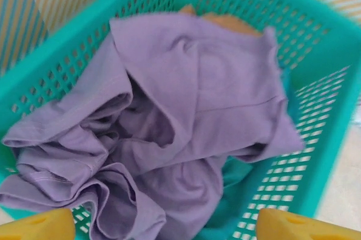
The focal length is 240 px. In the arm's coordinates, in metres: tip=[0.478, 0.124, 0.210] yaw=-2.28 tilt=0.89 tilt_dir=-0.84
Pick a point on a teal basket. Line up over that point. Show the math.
Teal basket: at (316, 64)
Where the gripper would land: (147, 230)
Gap right in the image: about 0.210 m
Gap up in the image: about 0.190 m
Image right, in the arm's axes = (cos(yaw), sin(yaw)) = (cos(-2.28), sin(-2.28)) = (-0.651, -0.759)
Image up, in the arm's axes = (-sin(yaw), cos(yaw)) = (0.759, -0.651)
Move = gap right * image right + gap up * image up = 0.210 * (-0.651, -0.759) + 0.190 * (0.759, -0.651) = (0.008, -0.283) m
Target = tip + move = (0.478, 0.124) + (0.008, -0.283) = (0.486, -0.159) m
Distance to move = sqrt(0.008^2 + (-0.283)^2) = 0.283 m
Lined up before moving (within 0.02 m)? 0.283 >= 0.02, so no
